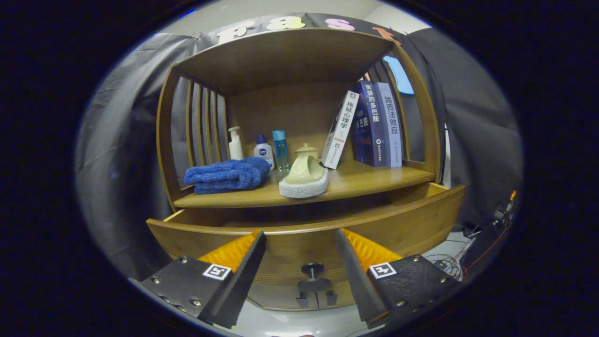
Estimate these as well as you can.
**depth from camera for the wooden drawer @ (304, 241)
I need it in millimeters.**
Approx. 141 millimeters

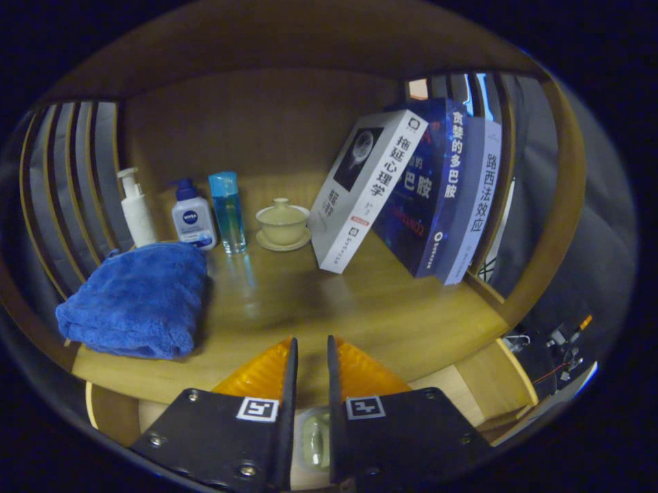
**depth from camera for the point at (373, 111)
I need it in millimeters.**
Approx. 343 millimeters

